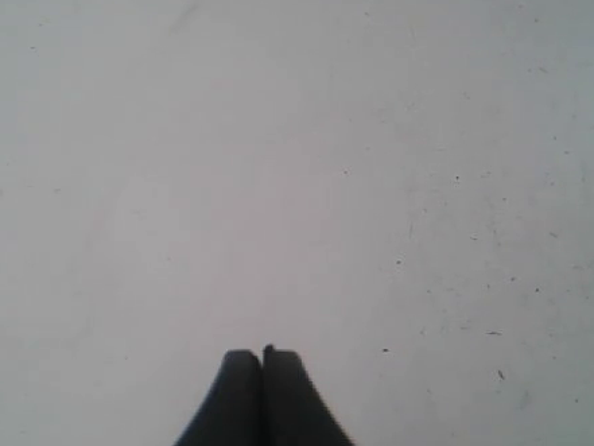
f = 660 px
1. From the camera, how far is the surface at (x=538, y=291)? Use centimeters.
27.7 centimeters
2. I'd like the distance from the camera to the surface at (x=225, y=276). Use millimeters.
286 millimeters
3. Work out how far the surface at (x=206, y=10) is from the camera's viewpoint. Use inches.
16.1 inches
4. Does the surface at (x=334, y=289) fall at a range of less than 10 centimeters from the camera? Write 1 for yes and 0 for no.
0
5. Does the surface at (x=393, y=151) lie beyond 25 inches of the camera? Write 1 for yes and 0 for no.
0
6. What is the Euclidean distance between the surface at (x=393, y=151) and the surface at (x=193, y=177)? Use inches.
3.9 inches
